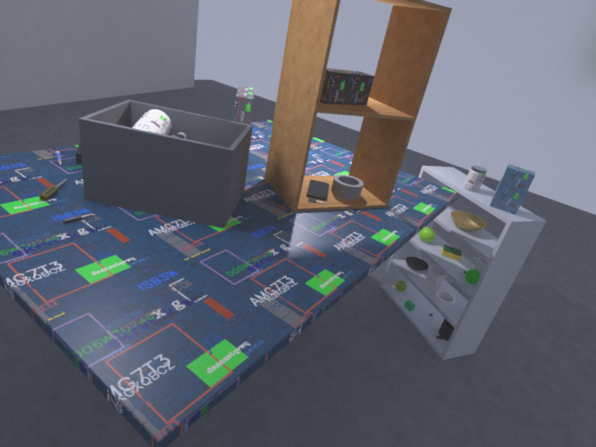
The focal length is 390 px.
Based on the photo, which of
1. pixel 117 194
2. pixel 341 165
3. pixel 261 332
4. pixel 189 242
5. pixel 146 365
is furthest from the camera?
pixel 341 165

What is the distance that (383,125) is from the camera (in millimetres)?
1377

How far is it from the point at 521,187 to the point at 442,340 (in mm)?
859

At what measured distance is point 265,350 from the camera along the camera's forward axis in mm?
711

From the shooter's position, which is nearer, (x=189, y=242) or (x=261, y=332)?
(x=261, y=332)

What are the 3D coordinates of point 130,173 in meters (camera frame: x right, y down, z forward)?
(-0.427, -0.127, 1.009)

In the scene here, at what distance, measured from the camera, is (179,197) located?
1.027 metres

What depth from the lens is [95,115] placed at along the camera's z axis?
100.1 centimetres

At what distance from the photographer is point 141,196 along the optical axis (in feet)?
3.397

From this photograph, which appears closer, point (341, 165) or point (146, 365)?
point (146, 365)

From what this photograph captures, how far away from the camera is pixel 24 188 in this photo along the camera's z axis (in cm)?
105.2

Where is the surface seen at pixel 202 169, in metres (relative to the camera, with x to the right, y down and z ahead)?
(-0.239, -0.135, 0.987)

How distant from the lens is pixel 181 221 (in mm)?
1050

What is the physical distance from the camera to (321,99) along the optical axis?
1171 millimetres

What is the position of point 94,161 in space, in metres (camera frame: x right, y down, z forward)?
(-0.517, -0.158, 1.001)

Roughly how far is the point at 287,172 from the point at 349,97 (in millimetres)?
297

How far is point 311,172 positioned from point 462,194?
71.2cm

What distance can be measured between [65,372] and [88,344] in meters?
1.022

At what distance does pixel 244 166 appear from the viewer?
3.914 ft

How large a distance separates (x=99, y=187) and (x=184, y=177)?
23.5 cm

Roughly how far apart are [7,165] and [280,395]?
47.73 inches

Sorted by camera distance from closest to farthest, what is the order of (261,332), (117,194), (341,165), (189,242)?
(261,332) < (189,242) < (117,194) < (341,165)
